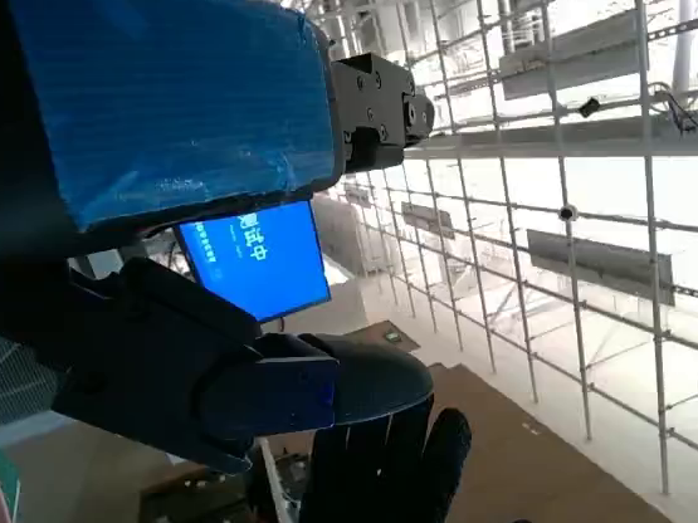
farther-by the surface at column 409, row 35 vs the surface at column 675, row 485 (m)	1.63
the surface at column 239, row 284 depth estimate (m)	1.32
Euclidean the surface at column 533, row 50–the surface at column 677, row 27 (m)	0.88
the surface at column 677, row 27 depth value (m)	2.03
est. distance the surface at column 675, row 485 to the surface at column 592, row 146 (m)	1.74
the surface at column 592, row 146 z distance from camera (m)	2.61
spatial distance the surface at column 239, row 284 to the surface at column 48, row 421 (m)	0.58
